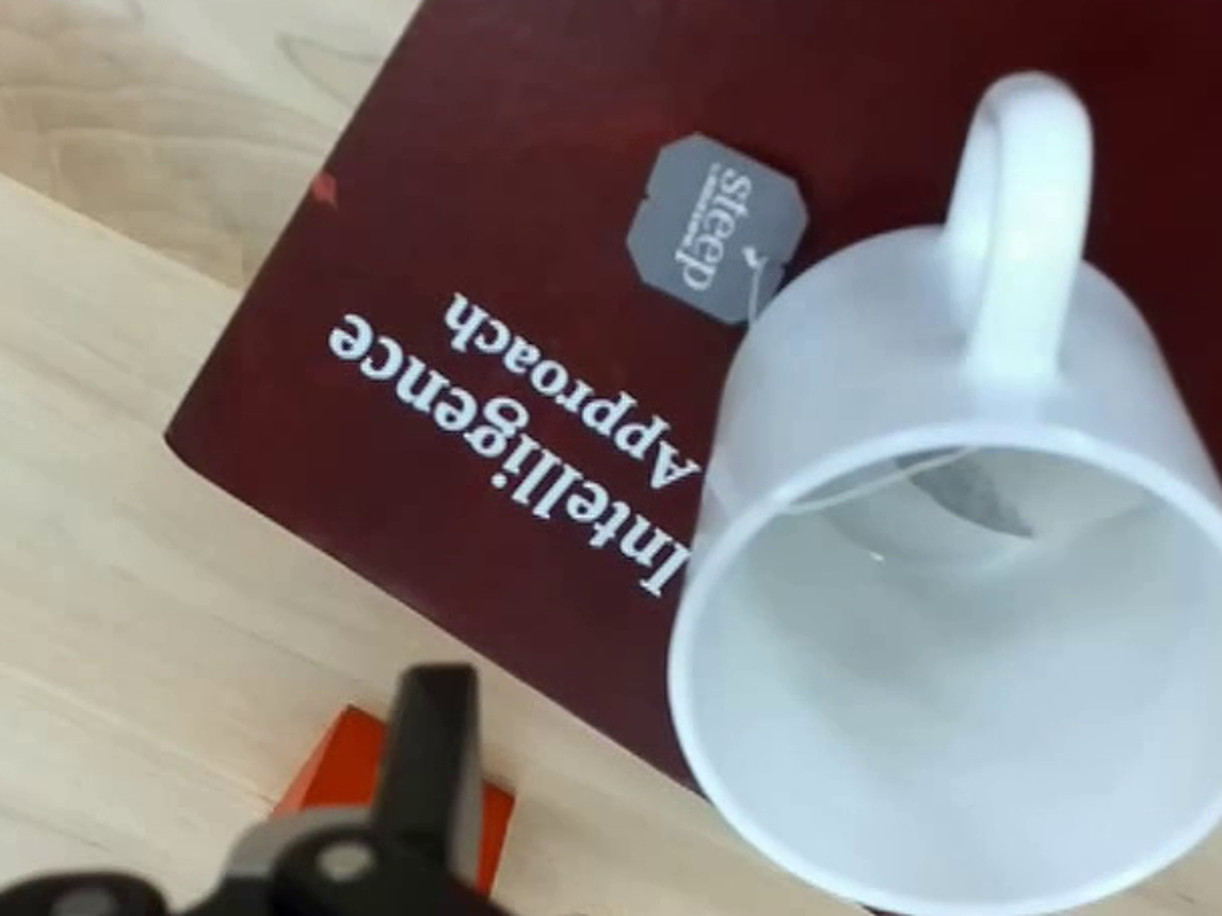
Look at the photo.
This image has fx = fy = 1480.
Input: Determine the physical width of the grey tag at 717,230.
(A) 14 millimetres (B) 27 millimetres (C) 52 millimetres
Output: (B) 27 millimetres
